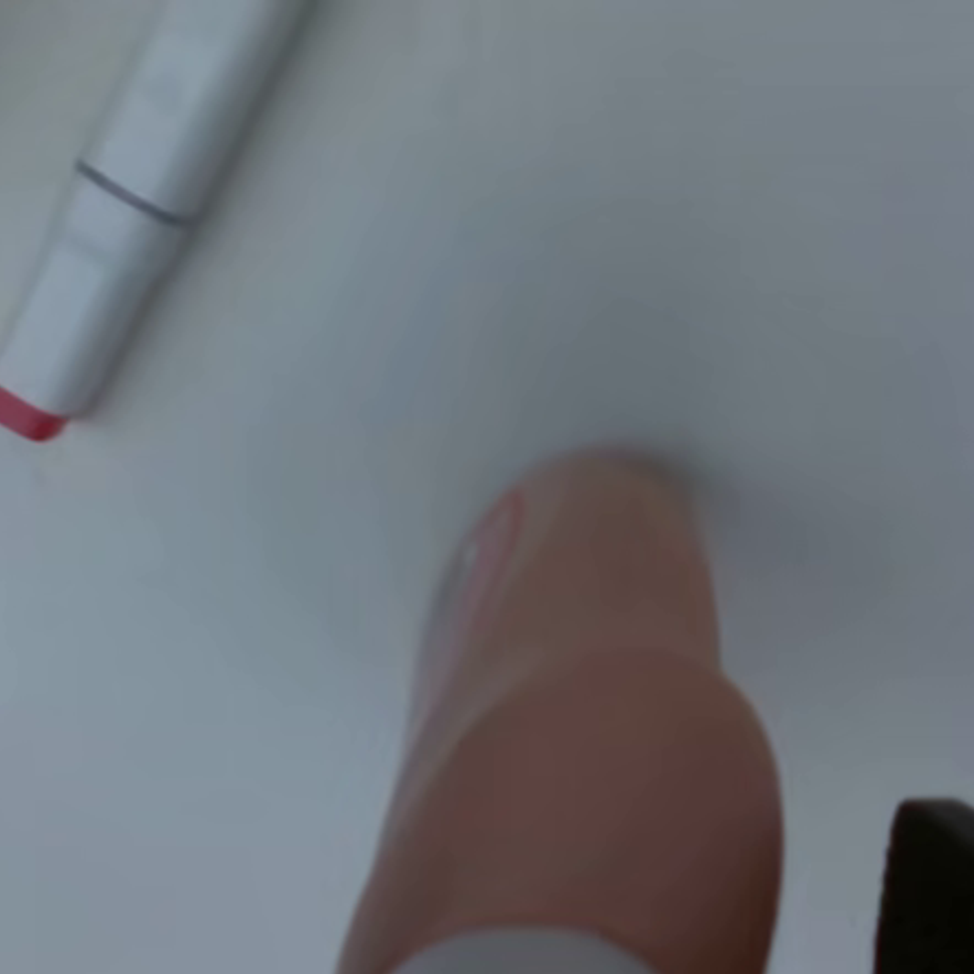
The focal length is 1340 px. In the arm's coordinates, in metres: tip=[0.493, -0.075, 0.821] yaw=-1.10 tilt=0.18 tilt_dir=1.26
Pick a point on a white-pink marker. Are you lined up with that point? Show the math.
White-pink marker: at (153, 199)
Going straight down, the gripper lands at: (351, 867)
Error right in the picture ≈ -0.033 m
Error up in the picture ≈ 0.055 m
Picture right, in the arm's axes = (cos(yaw), sin(yaw)) = (cos(-1.10), sin(-1.10)) = (0.454, -0.891)
Picture up, in the arm's axes = (-sin(yaw), cos(yaw)) = (0.891, 0.454)
Move = error right * picture right + error up * picture up = -0.033 * (0.454, -0.891) + 0.055 * (0.891, 0.454) = (0.034, 0.054) m
Target = tip + move = (0.493, -0.075) + (0.034, 0.054) = (0.527, -0.021) m
Length of the move = sqrt(0.034^2 + 0.054^2) = 0.064 m
Lined up (within 0.02 m)? 0.064 >= 0.02, so no
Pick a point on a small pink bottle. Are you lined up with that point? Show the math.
Small pink bottle: at (582, 772)
Going straight down, the gripper lands at: (351, 867)
Error right in the picture ≈ 0.019 m
Error up in the picture ≈ 0.011 m
Picture right, in the arm's axes = (cos(yaw), sin(yaw)) = (cos(-1.10), sin(-1.10)) = (0.454, -0.891)
Picture up, in the arm's axes = (-sin(yaw), cos(yaw)) = (0.891, 0.454)
Move = error right * picture right + error up * picture up = 0.019 * (0.454, -0.891) + 0.011 * (0.891, 0.454) = (0.018, -0.012) m
Target = tip + move = (0.493, -0.075) + (0.018, -0.012) = (0.511, -0.087) m
Length of the move = sqrt(0.018^2 + (-0.012)^2) = 0.022 m
Lined up (within 0.02 m)? 0.022 >= 0.02, so no
